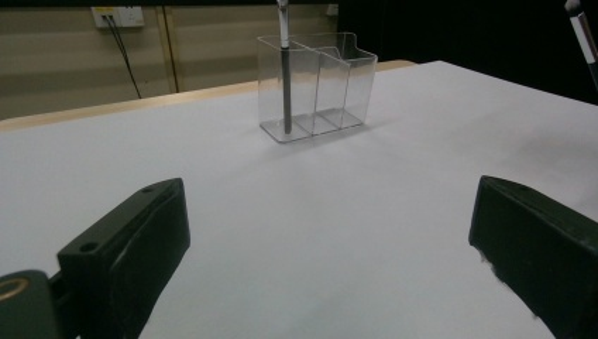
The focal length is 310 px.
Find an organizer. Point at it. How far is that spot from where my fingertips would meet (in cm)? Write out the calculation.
Where the fingertips would meet: pixel (327, 187), depth ≈ 11.2 cm
Organizer: pixel (330, 67), depth ≈ 31.7 cm
Ahead = object depth - fingertip depth = 31.7 - 11.2 = 20.5 cm
Right of the fingertips ≈ 2.3 cm
Down from the fingertips ≈ -11.2 cm
Distance = √(ahead² + right² + down²) = √(20.5² + 2.3² + (-11.2)²) = 23.5 cm
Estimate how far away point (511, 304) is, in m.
0.19
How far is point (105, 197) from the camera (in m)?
0.25
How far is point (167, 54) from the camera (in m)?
1.33
